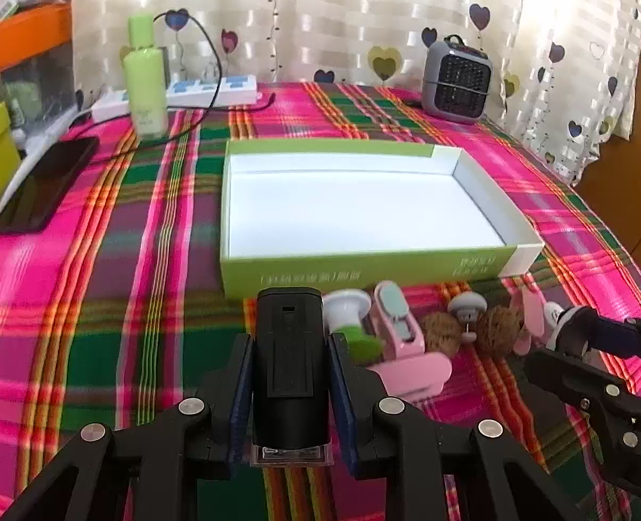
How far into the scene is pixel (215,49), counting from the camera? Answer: 48.0 centimetres.
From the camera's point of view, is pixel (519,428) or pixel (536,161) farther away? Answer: Pixel (536,161).
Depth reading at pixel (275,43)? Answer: 49.1 centimetres.
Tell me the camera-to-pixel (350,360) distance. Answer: 10.1 centimetres.
